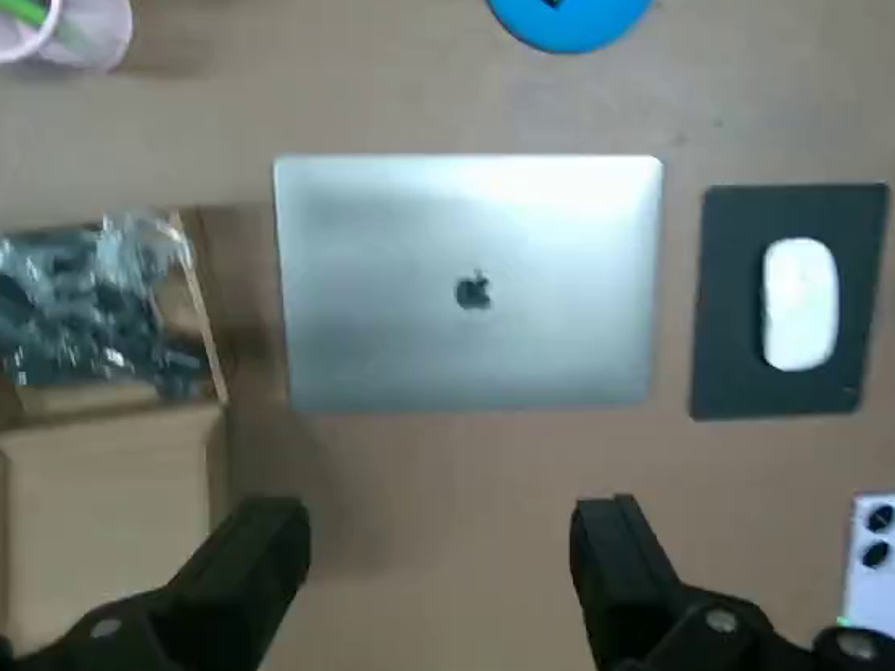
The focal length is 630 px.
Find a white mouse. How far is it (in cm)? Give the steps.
Pixel: (799, 303)
Opposite edges: (800, 238), (800, 369)
Span in the image = 369 - 238 = 131 px
Real span ~ 11.3 cm
Depth = focal length * real span / span in the image = 630 * 11.3 / 131 = 54.3 cm
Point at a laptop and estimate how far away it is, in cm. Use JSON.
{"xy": [469, 284], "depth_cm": 51.2}
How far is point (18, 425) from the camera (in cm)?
50.0
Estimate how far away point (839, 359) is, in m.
0.554
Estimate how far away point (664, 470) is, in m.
0.570
